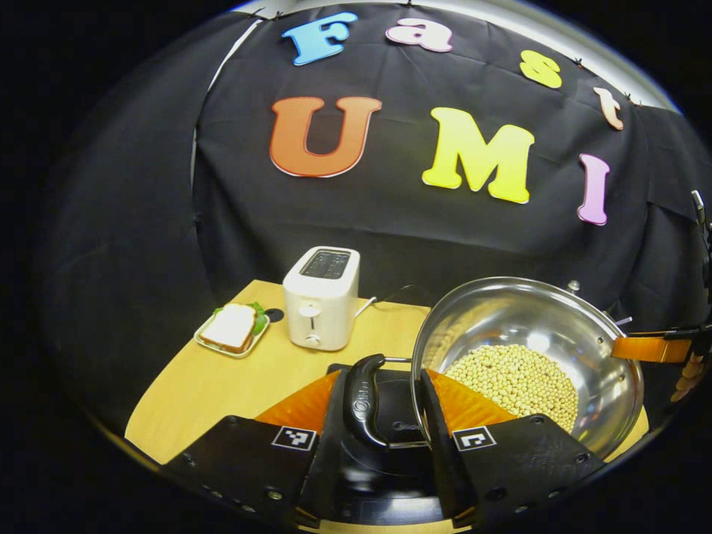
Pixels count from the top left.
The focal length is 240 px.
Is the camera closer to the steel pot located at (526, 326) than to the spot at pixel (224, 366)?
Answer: Yes.
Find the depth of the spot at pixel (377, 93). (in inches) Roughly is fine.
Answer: 20 inches.
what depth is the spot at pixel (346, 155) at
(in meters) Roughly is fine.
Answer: 0.59 meters.
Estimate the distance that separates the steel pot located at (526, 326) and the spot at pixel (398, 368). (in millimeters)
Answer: 256 millimeters.
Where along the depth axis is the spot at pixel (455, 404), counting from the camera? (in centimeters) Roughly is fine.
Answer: 9 centimeters.
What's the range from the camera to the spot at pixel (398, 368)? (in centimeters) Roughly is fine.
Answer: 39 centimeters.
